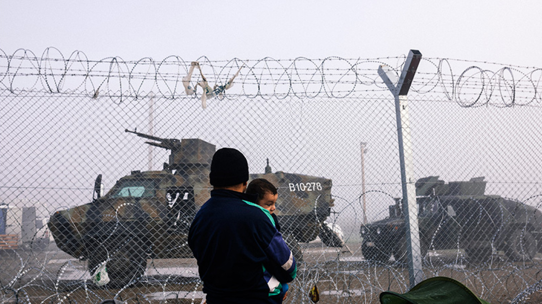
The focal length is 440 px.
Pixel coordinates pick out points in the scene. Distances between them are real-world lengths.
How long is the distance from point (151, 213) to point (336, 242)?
9.68 ft

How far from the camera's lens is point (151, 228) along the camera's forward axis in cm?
681

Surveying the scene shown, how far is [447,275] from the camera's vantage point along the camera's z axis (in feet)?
22.7

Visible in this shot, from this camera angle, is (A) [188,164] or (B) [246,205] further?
(A) [188,164]

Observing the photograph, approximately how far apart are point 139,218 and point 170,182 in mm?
842

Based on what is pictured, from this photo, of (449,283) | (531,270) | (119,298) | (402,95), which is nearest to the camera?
(449,283)

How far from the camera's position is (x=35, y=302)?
5.81 m

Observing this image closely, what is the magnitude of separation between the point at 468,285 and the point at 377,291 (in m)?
1.84

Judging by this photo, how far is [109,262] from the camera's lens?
21.6 feet

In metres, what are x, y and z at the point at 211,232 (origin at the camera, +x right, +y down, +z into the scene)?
(-0.28, 0.37, 2.06)

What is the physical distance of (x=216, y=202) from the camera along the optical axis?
2.13 metres

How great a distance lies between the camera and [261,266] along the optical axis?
2047 millimetres

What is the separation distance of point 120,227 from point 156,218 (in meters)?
0.53

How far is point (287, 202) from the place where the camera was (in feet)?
25.3

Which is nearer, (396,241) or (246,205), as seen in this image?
(246,205)

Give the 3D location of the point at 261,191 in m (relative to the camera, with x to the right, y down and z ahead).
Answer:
(-0.06, 0.28, 3.15)

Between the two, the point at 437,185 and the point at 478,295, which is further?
the point at 437,185

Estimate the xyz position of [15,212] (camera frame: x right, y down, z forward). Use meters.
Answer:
(-2.60, 0.61, 4.50)

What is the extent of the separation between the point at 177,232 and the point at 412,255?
3.85 m

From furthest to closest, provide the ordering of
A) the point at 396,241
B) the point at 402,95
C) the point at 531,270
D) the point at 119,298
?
the point at 531,270 > the point at 396,241 > the point at 119,298 > the point at 402,95

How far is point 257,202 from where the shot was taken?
3131 millimetres

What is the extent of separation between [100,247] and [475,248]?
23.3 feet

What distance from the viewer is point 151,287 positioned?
7.63m
